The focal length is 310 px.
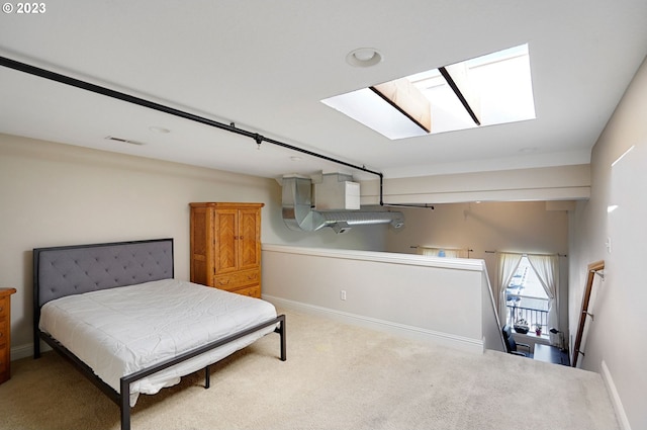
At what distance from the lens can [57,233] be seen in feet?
11.1

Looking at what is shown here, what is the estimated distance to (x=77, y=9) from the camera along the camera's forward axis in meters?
1.16

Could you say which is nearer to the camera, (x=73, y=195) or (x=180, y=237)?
(x=73, y=195)

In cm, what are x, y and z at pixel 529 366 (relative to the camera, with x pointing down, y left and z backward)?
(148, -201, -300)

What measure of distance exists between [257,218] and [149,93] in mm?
3102

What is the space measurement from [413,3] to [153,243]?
4.12 meters

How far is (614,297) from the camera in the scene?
2.31 m

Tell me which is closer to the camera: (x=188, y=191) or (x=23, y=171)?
(x=23, y=171)

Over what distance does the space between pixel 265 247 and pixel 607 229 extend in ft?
14.1

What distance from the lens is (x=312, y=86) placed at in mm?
1831

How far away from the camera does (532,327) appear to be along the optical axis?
778cm

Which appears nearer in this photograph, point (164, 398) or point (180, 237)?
point (164, 398)

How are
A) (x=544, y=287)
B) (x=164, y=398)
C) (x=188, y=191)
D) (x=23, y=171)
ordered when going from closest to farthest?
1. (x=164, y=398)
2. (x=23, y=171)
3. (x=188, y=191)
4. (x=544, y=287)

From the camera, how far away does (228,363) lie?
120 inches

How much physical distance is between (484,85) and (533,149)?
56.9 inches

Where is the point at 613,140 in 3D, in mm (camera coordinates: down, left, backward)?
(-569, -2201, -2338)

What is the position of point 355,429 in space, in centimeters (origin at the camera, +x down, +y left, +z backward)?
(148, -22, -213)

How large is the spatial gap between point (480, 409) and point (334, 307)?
229 cm

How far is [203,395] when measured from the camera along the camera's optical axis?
8.25 feet

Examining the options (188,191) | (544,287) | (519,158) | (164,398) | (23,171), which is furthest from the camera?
(544,287)

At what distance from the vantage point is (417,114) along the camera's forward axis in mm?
2539

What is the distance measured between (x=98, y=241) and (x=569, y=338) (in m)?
8.40

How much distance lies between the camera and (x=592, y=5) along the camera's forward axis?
3.68 feet
